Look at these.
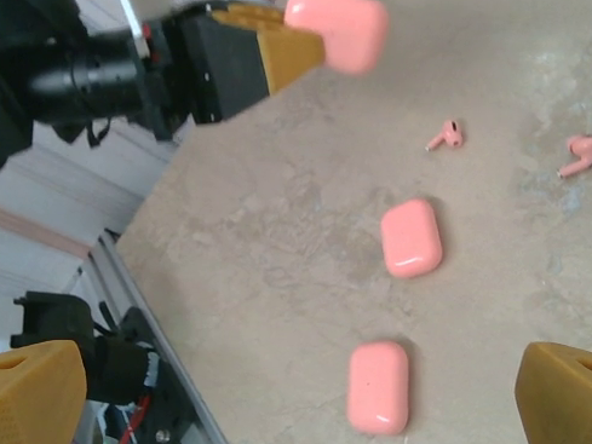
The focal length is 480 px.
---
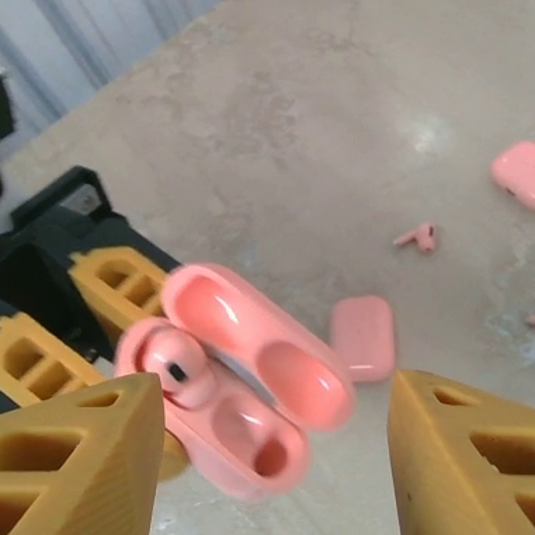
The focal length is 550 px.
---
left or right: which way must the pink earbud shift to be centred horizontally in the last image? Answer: right
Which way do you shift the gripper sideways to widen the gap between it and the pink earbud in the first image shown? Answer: left
